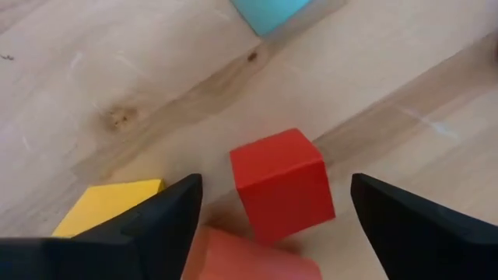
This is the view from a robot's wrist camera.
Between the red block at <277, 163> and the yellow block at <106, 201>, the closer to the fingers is the red block.
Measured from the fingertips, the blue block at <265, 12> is 68 millimetres away.
